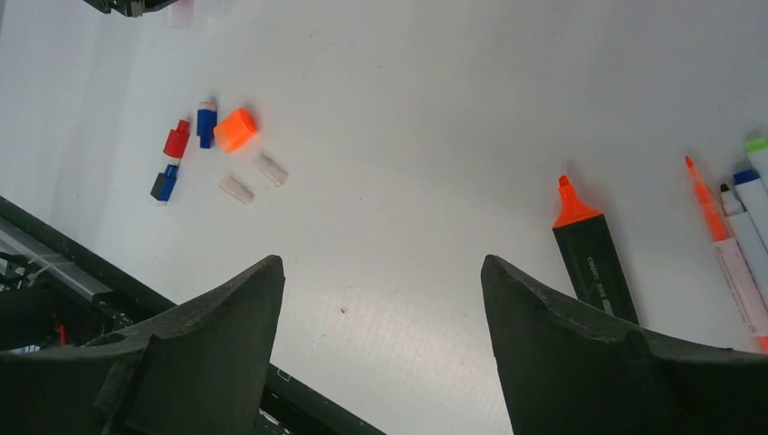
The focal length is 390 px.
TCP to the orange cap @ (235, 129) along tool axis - 17.8 centimetres
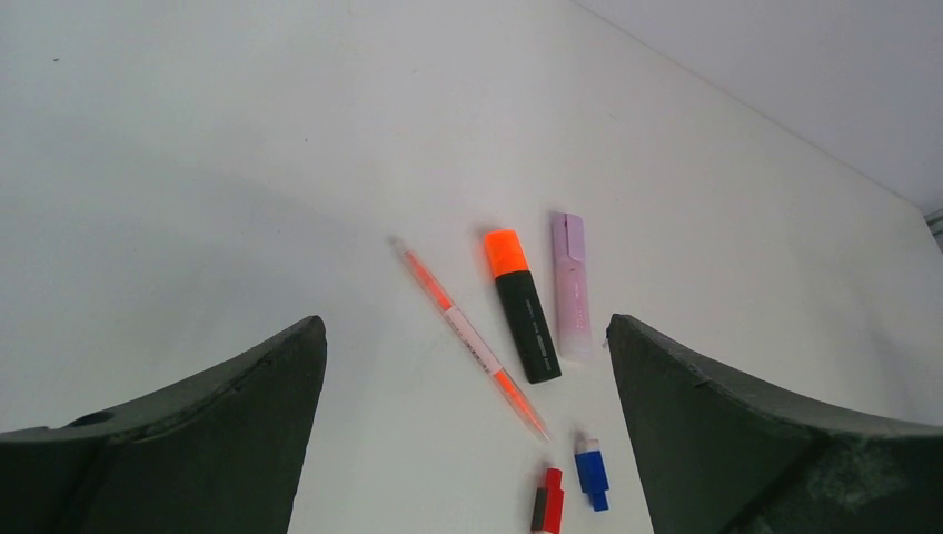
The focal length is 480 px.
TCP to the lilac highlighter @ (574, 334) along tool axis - 9.4 centimetres
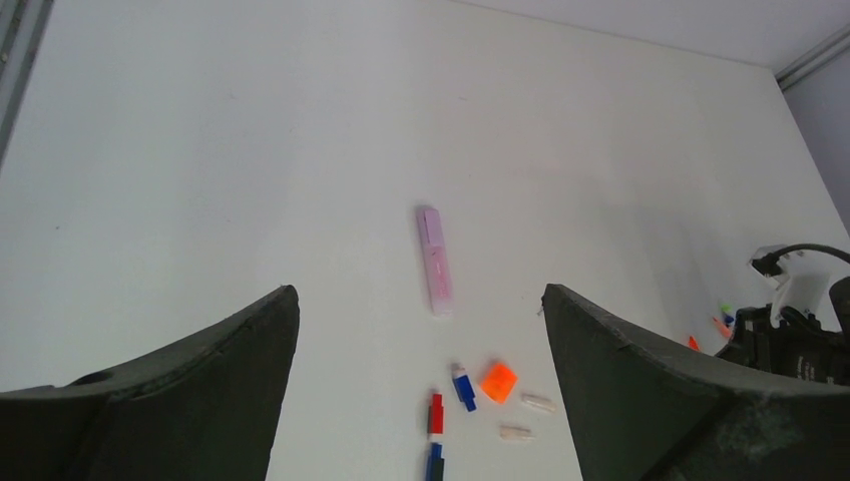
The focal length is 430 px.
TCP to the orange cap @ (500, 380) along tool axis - 8.4 centimetres
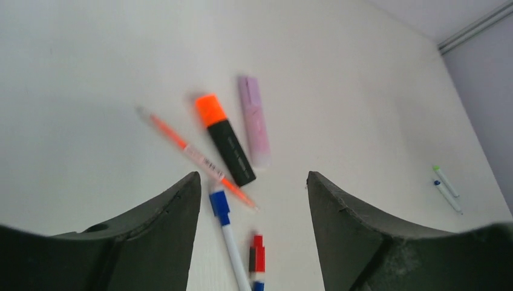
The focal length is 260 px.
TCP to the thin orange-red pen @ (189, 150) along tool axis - 8.6 centimetres
